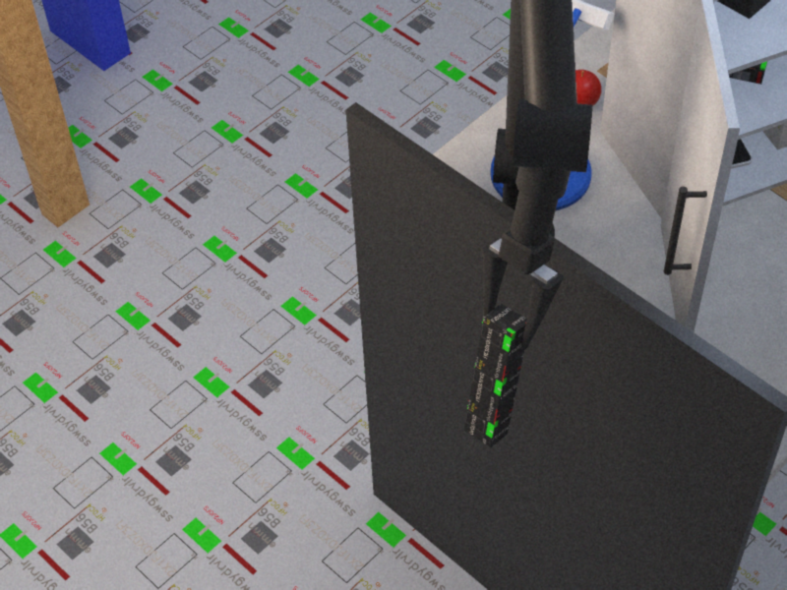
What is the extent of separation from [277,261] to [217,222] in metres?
0.179

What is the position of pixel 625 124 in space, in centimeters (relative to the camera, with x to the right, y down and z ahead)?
(34.5, -25.4, 225.1)

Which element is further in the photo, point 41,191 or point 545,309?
point 41,191

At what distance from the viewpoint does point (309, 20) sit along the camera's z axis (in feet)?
12.371

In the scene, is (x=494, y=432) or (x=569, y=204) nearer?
(x=494, y=432)

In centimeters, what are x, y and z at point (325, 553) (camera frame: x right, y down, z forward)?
(-13.0, 49.1, 287.6)

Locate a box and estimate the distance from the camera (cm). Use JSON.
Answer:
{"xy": [495, 376], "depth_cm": 189.7}

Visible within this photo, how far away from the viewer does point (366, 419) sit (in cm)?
305.6

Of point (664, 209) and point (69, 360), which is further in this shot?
point (69, 360)

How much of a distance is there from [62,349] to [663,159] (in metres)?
1.514

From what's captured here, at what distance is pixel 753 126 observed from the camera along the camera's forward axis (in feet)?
7.024

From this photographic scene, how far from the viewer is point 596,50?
2.463m

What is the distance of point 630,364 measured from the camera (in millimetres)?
1968

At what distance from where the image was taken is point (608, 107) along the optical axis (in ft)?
7.511

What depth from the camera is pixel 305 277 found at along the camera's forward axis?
3279 millimetres

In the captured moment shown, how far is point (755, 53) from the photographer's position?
2024 mm

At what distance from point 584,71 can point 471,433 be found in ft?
2.225

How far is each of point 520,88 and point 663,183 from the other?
14.74 inches
